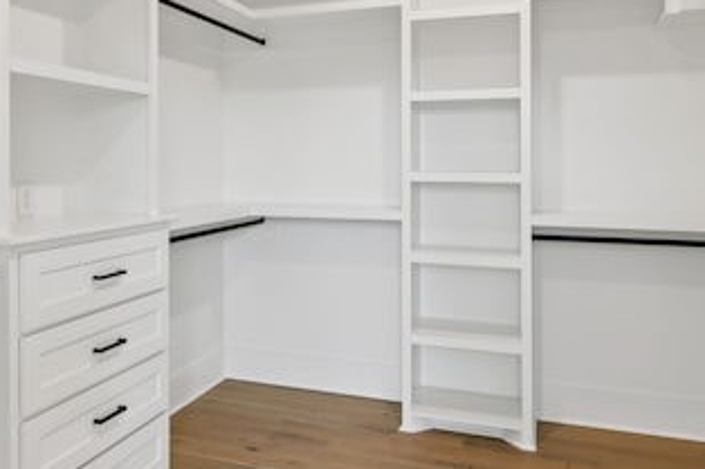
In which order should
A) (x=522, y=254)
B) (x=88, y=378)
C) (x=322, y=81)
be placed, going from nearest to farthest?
(x=88, y=378) < (x=522, y=254) < (x=322, y=81)

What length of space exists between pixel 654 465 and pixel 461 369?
0.92m

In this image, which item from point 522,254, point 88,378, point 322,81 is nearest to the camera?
point 88,378

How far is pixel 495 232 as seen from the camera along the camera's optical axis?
306 centimetres

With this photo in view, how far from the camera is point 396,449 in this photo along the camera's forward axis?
2.75 m

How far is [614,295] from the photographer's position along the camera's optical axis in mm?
2966

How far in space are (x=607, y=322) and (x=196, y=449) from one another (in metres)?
1.99

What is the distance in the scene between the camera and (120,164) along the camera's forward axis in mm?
2279

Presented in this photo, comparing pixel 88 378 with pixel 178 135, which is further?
pixel 178 135

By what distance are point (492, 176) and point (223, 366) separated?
190cm

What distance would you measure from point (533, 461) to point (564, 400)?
0.48 metres

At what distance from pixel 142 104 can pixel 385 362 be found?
6.09ft

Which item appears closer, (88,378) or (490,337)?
(88,378)

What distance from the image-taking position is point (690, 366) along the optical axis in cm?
288

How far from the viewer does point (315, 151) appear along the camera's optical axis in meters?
3.32

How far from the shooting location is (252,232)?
3458 mm

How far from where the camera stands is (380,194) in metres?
3.24

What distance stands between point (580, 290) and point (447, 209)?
0.74 metres

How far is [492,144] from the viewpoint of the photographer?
3.02 meters

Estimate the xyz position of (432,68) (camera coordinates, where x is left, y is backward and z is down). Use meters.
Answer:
(-0.40, -3.07, -0.85)

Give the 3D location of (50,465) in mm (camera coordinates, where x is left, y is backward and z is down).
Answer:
(877, -1767, 665)

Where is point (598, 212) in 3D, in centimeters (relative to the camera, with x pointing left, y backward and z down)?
(-115, -291, -12)

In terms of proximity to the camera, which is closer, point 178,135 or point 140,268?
point 140,268
